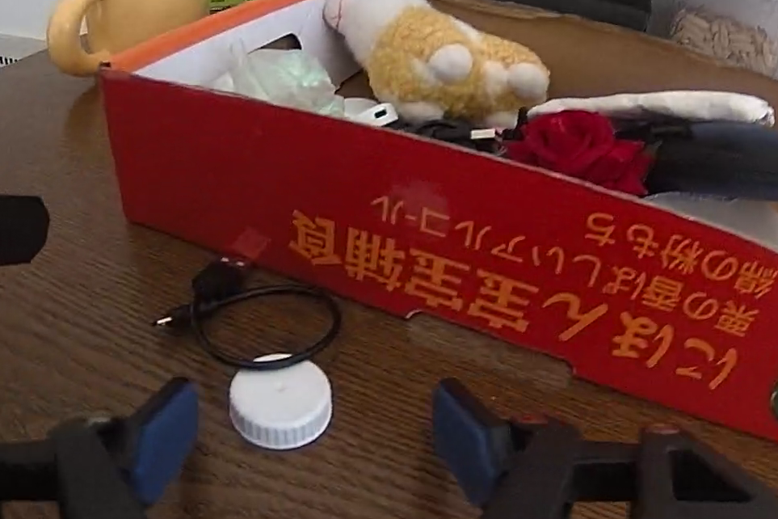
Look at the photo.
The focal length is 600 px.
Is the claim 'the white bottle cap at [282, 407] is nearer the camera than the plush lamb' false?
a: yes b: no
b
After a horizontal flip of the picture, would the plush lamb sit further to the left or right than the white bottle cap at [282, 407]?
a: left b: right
a
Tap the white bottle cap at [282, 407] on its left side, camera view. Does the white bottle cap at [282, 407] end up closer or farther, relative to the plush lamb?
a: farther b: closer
b
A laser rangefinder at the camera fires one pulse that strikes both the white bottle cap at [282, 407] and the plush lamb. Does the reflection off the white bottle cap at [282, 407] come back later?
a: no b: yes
a
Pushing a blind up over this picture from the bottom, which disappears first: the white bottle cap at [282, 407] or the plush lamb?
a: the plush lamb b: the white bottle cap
b
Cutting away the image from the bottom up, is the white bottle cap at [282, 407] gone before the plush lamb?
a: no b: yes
b
